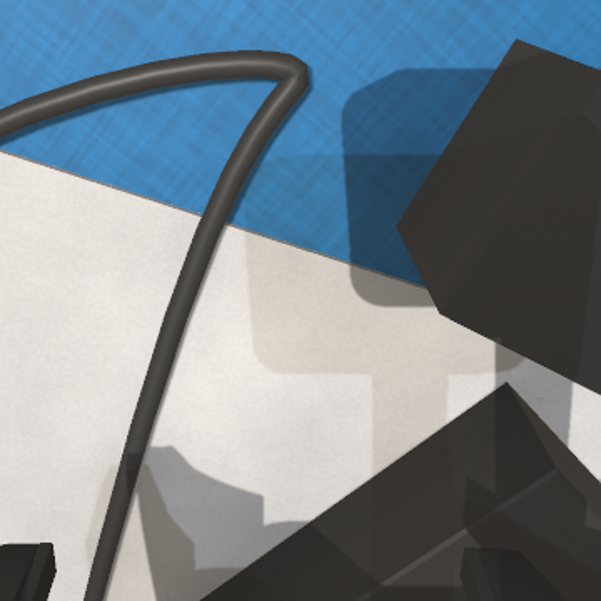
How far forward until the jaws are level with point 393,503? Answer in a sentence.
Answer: Point 393,503 lies ahead of the gripper tips, along the gripper axis, by 3.6 centimetres.
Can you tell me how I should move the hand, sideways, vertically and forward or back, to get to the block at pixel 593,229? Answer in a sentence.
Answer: My fingers reach the block at pixel 593,229 once I move 4.6 centimetres right, 4.8 centimetres up and 1.2 centimetres forward.
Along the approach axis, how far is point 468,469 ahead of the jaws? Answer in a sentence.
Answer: The along-axis distance from the fingertips to point 468,469 works out to 3.2 centimetres.
